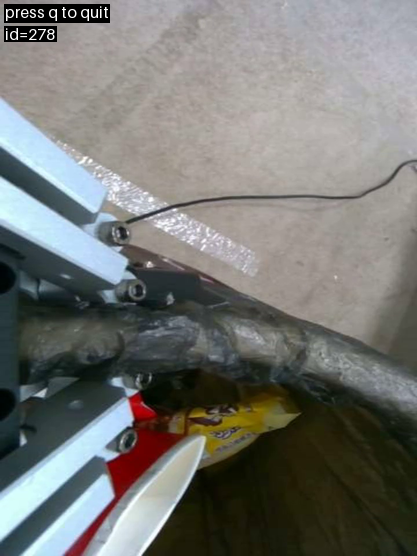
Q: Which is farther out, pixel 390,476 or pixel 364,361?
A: Pixel 390,476.
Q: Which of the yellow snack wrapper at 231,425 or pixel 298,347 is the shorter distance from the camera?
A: Pixel 298,347.
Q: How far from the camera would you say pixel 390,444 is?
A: About 0.176 m.
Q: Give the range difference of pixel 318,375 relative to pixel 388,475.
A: About -0.053 m.
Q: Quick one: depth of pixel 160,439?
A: About 0.215 m.
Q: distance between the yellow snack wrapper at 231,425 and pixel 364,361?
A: About 0.130 m.
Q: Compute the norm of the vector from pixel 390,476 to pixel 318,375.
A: About 0.109 m.
